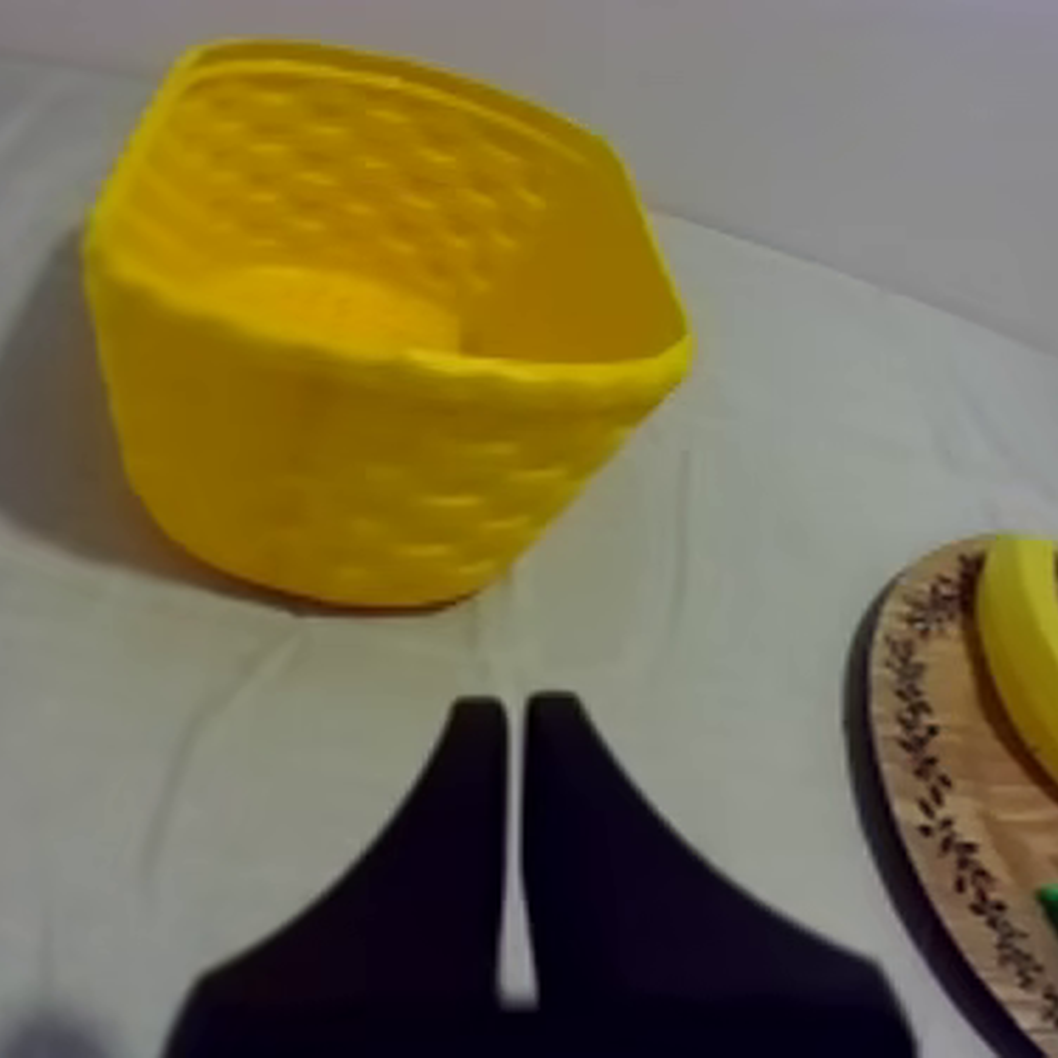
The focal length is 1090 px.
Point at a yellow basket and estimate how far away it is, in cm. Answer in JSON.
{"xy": [386, 302], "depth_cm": 50.4}
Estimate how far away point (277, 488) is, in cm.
32.4
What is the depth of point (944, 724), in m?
0.405
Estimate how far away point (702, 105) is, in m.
0.647
